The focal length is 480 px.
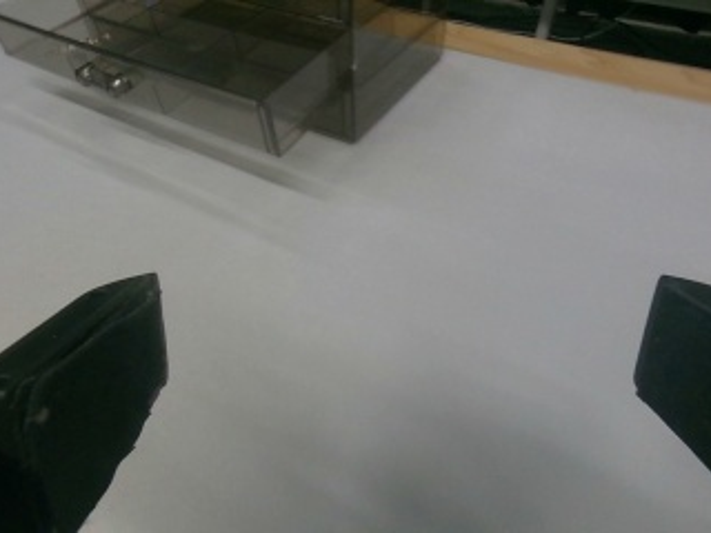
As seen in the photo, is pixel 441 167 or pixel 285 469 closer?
pixel 285 469

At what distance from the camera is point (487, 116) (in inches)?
12.51

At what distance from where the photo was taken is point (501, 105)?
327mm

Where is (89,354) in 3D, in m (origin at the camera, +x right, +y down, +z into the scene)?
(-0.035, 0.012, 0.064)

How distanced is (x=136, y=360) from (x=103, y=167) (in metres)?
0.256

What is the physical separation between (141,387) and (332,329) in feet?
0.452

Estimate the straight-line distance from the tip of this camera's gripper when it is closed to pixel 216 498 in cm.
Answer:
10.8

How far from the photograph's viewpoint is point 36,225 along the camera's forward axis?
25.6cm

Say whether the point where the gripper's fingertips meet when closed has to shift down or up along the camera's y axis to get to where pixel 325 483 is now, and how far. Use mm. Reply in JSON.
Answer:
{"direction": "down", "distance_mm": 70}

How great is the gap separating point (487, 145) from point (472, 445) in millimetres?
188

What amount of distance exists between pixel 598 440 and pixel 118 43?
390 mm

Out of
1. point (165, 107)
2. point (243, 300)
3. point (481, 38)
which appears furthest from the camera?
point (481, 38)

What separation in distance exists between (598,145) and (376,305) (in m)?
0.183

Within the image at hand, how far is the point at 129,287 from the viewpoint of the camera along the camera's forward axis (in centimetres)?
7.8

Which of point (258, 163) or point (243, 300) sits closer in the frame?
point (243, 300)

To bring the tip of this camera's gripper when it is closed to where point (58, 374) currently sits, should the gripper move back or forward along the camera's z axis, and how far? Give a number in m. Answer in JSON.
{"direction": "back", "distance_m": 0.054}

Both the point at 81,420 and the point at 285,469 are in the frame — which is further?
the point at 285,469

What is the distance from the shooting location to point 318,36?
10.14 inches

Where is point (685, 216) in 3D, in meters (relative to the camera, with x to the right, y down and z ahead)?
(0.173, -0.026, 0.254)

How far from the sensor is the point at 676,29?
153.6 centimetres

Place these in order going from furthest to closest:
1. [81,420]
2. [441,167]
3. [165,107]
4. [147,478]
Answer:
[441,167] → [165,107] → [147,478] → [81,420]

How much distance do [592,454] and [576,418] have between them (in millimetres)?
14

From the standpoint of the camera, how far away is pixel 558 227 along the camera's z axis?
0.819 ft

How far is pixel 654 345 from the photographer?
8.2 cm

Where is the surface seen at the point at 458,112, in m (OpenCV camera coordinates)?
(0.069, -0.103, 0.322)

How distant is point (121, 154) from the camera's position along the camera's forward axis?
29.8cm

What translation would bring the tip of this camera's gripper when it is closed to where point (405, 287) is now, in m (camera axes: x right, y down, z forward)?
(0.016, 0.003, 0.113)
